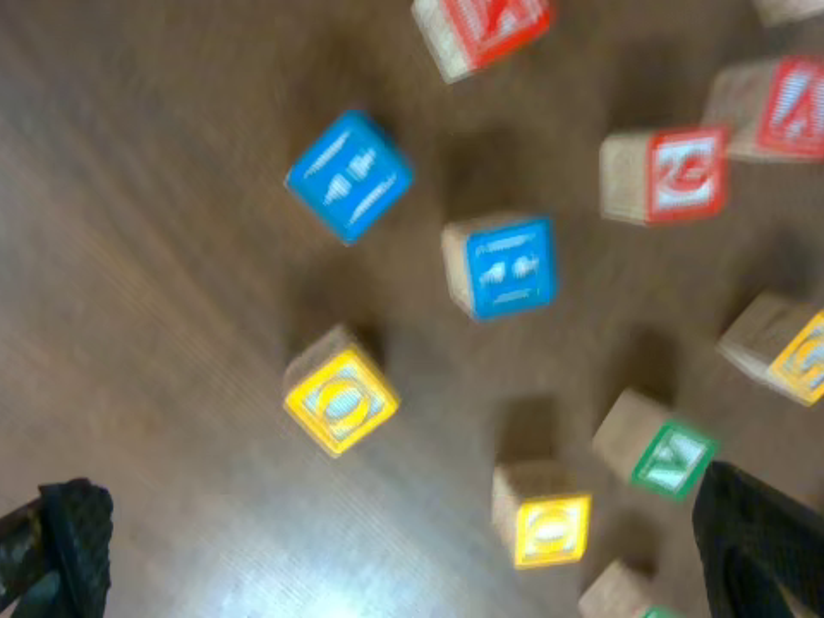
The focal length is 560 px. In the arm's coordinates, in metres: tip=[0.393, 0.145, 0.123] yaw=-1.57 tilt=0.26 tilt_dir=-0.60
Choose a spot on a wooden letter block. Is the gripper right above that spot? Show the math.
Wooden letter block: pixel (539, 515)
Going straight down, the gripper lands at: (333, 315)
Gap right in the picture: about 0.081 m
Gap up in the picture: about -0.079 m
Picture right, in the arm's axes = (cos(yaw), sin(yaw)) = (cos(-1.57), sin(-1.57)) = (0.001, -1.000)
Picture up, in the arm's axes = (-sin(yaw), cos(yaw)) = (1.000, 0.001)
Move = gap right * picture right + gap up * picture up = 0.081 * (0.001, -1.000) + (-0.079) * (1.000, 0.001) = (-0.079, -0.081) m
Goal = tip + move = (0.393, 0.145) + (-0.079, -0.081) = (0.314, 0.064) m
Length of the move = sqrt((-0.079)^2 + (-0.081)^2) = 0.113 m
Lined up (within 0.02 m)? 0.113 >= 0.02, so no
